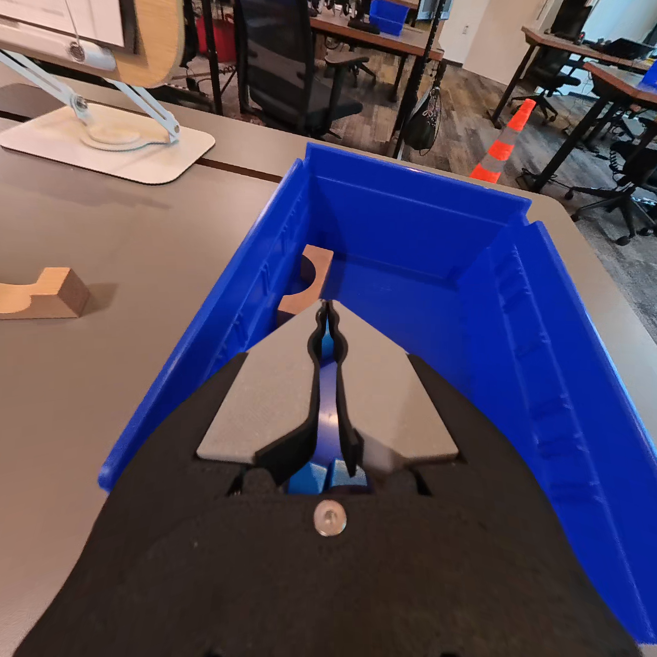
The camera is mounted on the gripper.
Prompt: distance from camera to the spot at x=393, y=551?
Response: That's 4.5 cm.

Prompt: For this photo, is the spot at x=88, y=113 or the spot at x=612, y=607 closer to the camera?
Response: The spot at x=612, y=607, by the look of it.

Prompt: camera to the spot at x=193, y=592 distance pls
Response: It's roughly 4.1 cm from the lens.

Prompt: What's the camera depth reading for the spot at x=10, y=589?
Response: Looks like 13.7 cm.

